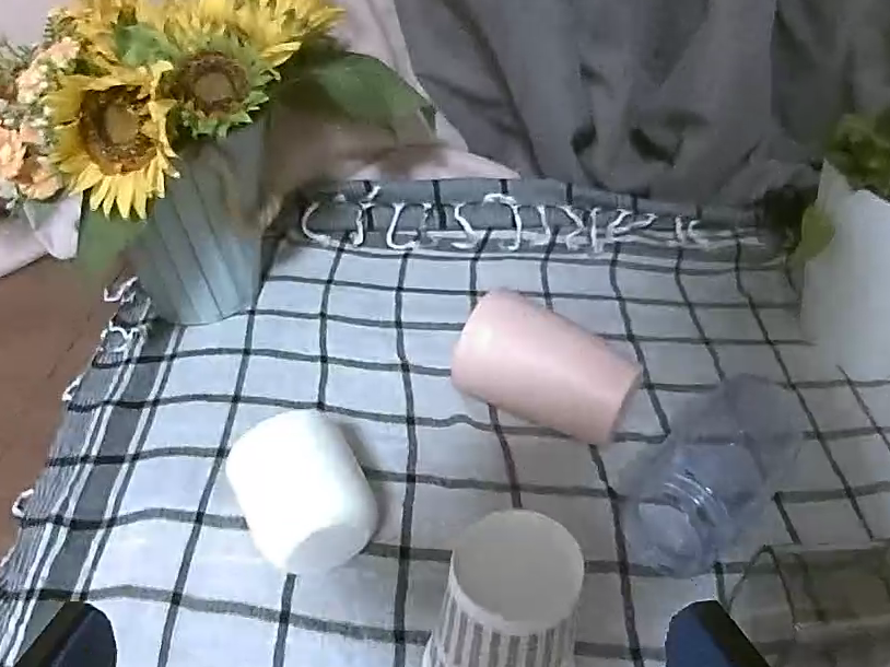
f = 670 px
> Verify: width of the pink cup at pixel (x=528, y=362) > 0.04 m?
yes
> narrower than 0.1 m, the white cup at pixel (x=297, y=481)?
yes
> How long is the pink cup at pixel (x=528, y=362) physically, in meters? A rough figure will do.
0.11 m
> Next: the white cup at pixel (x=297, y=481) or the pink cup at pixel (x=528, y=362), which is closer to the camera?
the white cup
